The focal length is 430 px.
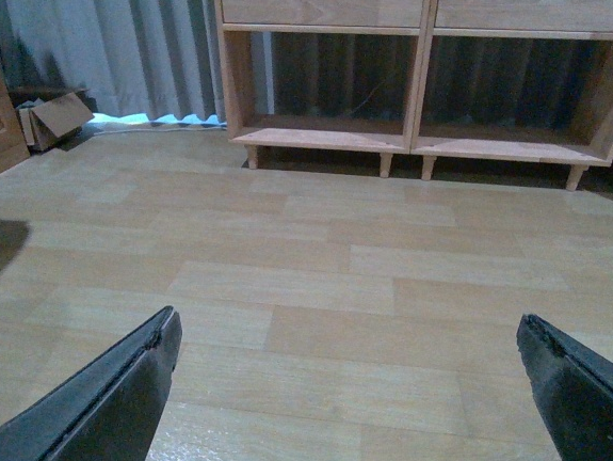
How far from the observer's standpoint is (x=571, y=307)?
86.9 cm

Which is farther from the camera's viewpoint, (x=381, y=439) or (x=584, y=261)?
(x=584, y=261)

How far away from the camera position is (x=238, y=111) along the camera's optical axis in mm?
1421

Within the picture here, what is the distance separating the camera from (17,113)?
5.084 feet

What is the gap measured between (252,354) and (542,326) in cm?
71.1

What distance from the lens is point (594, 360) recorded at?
0.08 meters

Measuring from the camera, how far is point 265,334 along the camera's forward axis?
31.51 inches

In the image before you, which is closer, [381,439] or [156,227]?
[381,439]

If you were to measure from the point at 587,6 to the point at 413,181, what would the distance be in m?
0.64

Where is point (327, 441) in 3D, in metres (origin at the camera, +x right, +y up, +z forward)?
(0.031, -0.311, 0.620)

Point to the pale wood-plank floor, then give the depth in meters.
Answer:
(321, 264), 0.992 meters

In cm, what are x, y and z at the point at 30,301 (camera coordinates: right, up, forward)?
(-56.9, -14.6, 87.2)

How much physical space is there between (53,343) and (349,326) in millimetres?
549

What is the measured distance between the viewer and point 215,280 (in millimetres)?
937

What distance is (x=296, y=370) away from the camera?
28.62 inches

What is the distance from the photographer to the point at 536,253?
3.411 feet

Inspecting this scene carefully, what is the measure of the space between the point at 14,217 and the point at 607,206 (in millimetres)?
1708

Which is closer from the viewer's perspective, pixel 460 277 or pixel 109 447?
pixel 109 447
